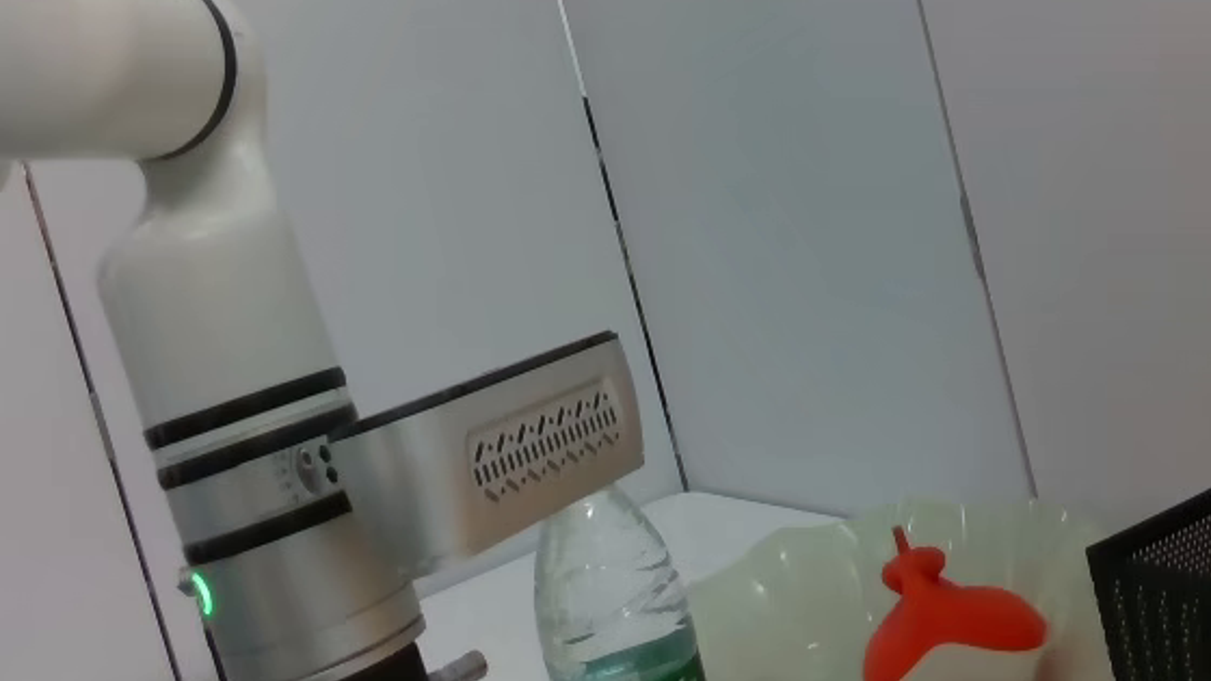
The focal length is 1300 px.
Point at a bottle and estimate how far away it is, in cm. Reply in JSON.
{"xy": [628, 636], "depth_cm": 50.4}
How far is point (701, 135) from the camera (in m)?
0.938
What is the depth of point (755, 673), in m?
0.638
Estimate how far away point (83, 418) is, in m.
0.871
